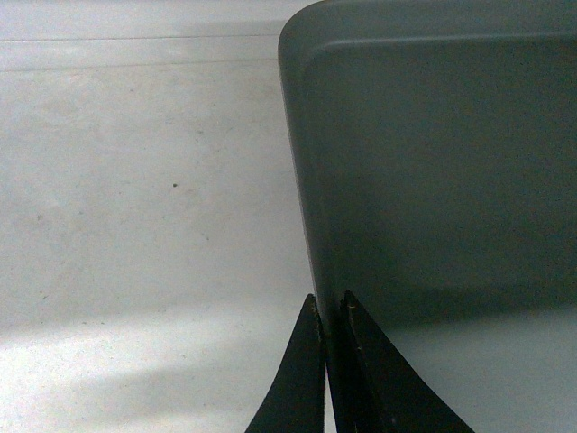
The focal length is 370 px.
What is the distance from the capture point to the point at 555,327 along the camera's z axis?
0.105 metres

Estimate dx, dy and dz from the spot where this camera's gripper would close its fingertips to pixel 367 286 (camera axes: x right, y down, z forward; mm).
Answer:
(13, -3, 7)

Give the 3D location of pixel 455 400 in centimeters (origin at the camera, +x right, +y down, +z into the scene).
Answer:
(4.1, 4.6, 9.0)

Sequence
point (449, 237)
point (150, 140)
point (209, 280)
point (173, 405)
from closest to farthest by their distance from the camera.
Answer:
1. point (449, 237)
2. point (173, 405)
3. point (209, 280)
4. point (150, 140)

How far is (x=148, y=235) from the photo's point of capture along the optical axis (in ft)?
0.688

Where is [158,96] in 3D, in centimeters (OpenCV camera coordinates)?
(-10.3, -9.5, 27.8)

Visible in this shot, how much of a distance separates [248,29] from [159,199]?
16.0 cm

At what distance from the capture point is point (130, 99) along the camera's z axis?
0.275 m

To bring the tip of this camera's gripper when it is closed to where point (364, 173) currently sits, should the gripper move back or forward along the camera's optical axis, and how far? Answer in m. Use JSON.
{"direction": "forward", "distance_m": 0.029}

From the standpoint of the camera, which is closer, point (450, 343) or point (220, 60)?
point (450, 343)

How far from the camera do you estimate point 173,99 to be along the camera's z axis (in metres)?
0.277

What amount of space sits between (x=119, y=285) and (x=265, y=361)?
0.287ft

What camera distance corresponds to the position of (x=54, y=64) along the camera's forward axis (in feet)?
0.927

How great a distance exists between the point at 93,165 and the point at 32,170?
0.038 metres

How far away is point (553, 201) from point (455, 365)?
74 millimetres

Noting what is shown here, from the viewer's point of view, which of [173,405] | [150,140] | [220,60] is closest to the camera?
[173,405]

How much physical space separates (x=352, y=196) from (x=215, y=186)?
12.9 cm

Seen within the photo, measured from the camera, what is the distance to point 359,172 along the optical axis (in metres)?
0.129

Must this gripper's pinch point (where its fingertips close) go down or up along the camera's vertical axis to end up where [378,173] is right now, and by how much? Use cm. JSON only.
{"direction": "up", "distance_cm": 4.0}

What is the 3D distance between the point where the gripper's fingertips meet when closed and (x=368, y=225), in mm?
32

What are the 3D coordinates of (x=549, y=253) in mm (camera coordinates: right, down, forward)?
(84, 11, 117)

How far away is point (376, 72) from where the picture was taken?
158 mm

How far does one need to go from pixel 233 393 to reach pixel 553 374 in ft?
0.411

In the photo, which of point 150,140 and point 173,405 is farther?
point 150,140

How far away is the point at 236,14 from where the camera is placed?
0.909 ft

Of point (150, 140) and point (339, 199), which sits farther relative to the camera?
point (150, 140)

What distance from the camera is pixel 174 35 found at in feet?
0.925
